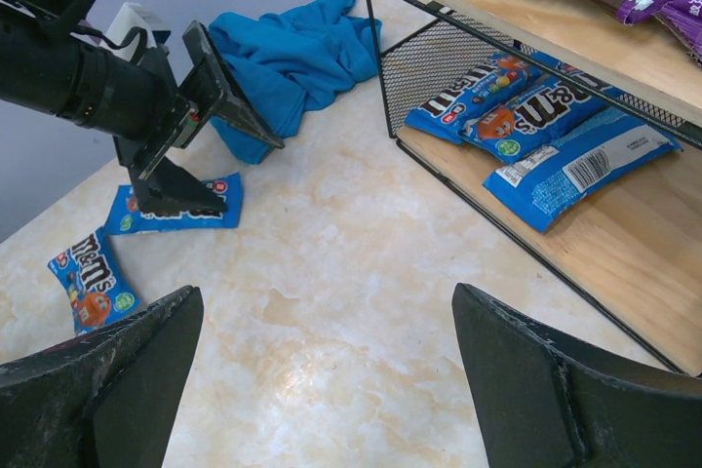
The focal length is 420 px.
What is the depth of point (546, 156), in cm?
31.3
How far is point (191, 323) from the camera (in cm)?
13.6
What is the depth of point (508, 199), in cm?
32.2
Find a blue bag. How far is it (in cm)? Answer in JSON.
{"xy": [612, 143], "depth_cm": 30.3}
